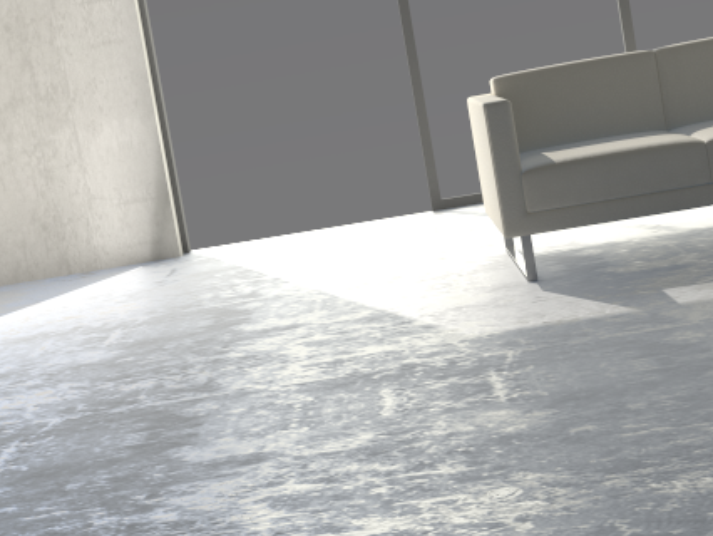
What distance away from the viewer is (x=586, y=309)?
428 cm

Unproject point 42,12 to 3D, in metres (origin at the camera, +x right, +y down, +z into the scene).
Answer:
(-1.53, -1.25, 7.11)

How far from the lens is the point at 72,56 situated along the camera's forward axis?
7.14 meters

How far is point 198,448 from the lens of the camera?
336cm

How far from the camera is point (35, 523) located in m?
2.95

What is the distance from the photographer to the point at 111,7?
7107 millimetres

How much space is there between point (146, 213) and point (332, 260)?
1411 millimetres

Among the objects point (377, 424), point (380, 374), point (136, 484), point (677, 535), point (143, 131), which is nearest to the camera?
point (677, 535)

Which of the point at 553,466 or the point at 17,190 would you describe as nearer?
the point at 553,466

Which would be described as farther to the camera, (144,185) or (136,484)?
(144,185)

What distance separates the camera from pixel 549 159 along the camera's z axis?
4867mm

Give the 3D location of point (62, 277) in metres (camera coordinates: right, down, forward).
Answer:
(-1.45, 0.05, 7.24)

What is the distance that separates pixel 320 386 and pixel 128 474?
0.74m

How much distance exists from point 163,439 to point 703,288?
1671 mm

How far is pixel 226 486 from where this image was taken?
3011 mm

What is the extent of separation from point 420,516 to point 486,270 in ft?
8.84

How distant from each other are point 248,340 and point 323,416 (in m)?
1.18

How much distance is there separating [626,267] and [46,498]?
2.36m

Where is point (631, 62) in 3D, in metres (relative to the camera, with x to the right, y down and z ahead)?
(0.96, -0.73, 5.36)

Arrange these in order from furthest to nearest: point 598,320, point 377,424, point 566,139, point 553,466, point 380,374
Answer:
point 566,139, point 598,320, point 380,374, point 377,424, point 553,466

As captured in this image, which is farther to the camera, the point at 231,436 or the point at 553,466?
the point at 231,436

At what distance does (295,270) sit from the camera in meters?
6.08

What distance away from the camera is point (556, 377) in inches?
138
